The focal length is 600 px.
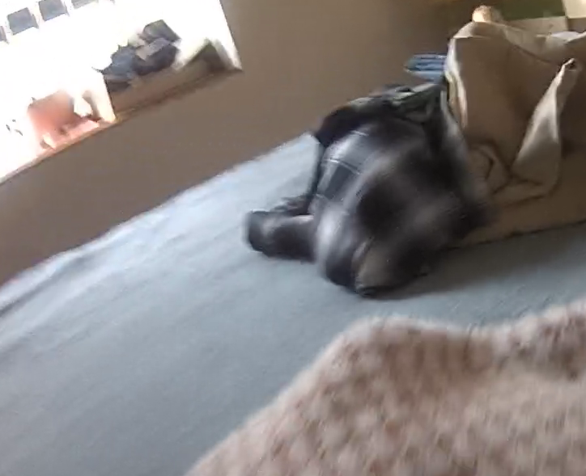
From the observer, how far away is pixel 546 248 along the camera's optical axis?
1.320 feet

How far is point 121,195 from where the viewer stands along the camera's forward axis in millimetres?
1569

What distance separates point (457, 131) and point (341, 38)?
1438mm

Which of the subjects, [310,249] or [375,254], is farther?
[310,249]

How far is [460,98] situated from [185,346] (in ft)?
0.939

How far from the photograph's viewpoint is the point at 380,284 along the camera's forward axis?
41.9 cm

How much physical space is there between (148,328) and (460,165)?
28.7cm

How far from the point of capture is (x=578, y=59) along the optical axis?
0.414 meters

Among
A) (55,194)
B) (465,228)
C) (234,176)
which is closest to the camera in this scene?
(465,228)

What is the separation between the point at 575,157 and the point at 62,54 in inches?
79.71

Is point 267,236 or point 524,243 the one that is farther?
point 267,236

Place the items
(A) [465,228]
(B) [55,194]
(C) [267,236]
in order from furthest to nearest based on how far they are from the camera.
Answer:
1. (B) [55,194]
2. (C) [267,236]
3. (A) [465,228]

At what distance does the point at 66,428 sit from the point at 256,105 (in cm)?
141.5

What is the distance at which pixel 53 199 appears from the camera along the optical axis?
58.71 inches

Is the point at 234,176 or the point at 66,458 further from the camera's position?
the point at 234,176

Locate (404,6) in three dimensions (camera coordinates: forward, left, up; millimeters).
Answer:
(1856, -336, 765)

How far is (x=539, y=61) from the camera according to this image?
0.430 metres

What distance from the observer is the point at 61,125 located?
1804mm

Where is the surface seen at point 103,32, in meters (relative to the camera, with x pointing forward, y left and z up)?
(2.097, 0.704, 0.780)

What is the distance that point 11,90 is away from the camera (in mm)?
1975

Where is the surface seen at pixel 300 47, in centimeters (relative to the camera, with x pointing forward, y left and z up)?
(175.3, -1.3, 57.1)

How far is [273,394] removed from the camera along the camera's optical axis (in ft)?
1.145

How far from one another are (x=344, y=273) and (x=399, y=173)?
3.32 inches
